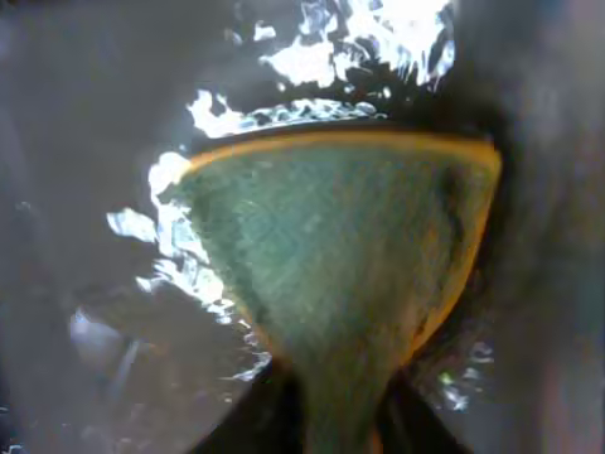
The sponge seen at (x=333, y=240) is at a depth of 3.1 in.
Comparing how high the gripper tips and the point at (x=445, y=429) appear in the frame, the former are higher.
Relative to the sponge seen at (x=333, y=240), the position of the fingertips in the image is lower.
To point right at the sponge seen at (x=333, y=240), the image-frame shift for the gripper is up.
